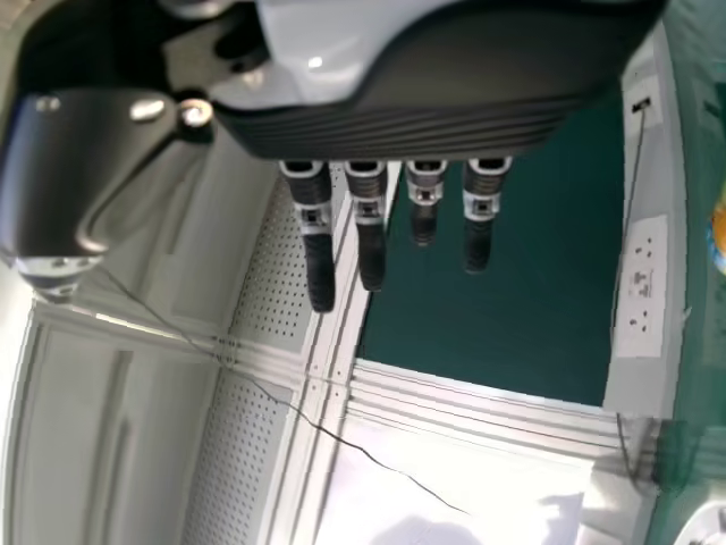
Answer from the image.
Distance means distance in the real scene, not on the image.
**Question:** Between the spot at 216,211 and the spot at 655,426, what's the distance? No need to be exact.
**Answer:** approx. 100 cm

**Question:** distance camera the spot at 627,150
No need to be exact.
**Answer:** approx. 68 cm

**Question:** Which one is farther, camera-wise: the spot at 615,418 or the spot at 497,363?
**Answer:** the spot at 497,363

